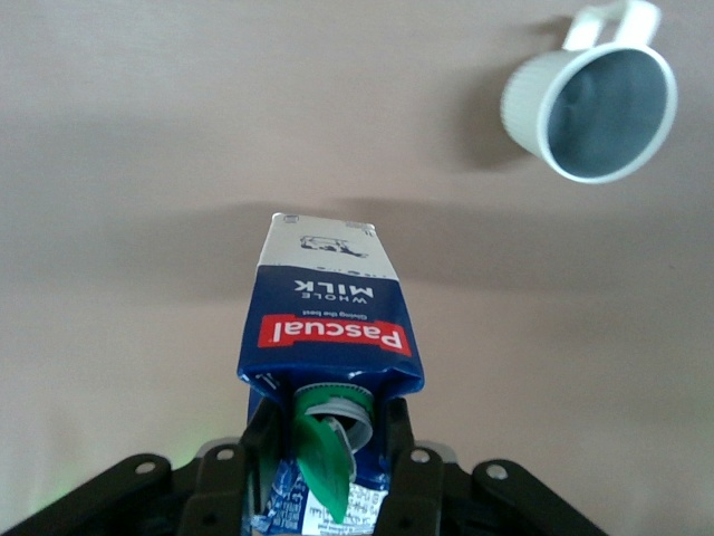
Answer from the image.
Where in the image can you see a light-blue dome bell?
not found
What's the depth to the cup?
342mm
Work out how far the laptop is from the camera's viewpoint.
not in frame
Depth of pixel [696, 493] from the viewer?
557mm
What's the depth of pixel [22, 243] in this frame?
417mm
